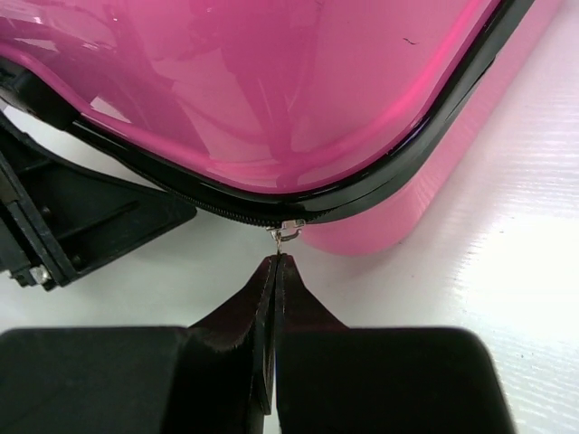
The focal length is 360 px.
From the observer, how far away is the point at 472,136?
24.4 centimetres

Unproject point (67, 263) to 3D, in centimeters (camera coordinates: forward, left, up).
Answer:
(18.1, 11.5, -2.3)

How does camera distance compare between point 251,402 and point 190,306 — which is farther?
point 190,306

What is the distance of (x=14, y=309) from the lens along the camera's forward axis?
0.371 metres

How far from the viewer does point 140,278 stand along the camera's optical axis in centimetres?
31.9

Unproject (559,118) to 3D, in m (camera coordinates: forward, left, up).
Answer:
(0.228, -0.173, 0.065)

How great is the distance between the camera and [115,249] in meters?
0.199

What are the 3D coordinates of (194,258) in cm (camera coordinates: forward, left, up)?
(30.4, 8.2, -3.3)

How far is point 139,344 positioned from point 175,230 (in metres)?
0.307

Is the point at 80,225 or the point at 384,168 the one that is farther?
the point at 80,225

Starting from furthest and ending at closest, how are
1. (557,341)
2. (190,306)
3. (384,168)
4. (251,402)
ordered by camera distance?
(190,306)
(557,341)
(384,168)
(251,402)

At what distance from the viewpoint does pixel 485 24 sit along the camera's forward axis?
12.4 cm

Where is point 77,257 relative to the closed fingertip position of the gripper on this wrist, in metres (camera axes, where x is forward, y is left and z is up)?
(0.038, 0.108, -0.001)

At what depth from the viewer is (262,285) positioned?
11.0 cm

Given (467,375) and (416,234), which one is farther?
(416,234)

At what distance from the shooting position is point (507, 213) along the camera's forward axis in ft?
0.719

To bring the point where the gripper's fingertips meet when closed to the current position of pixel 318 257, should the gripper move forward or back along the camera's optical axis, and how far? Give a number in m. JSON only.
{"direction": "forward", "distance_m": 0.110}

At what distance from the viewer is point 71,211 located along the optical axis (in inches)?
7.49

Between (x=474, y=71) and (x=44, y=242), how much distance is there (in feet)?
0.684

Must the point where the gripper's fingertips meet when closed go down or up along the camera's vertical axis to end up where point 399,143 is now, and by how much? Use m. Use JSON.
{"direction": "up", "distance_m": 0.048}

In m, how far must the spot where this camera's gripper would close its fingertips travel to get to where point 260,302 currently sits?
0.053

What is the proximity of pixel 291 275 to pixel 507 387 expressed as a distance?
0.148 meters

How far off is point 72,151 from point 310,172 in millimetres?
425

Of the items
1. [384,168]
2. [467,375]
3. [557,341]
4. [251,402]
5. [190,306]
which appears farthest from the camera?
[190,306]

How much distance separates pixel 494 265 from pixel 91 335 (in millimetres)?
227

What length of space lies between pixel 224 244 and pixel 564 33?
0.294 metres

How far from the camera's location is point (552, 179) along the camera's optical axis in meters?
0.217
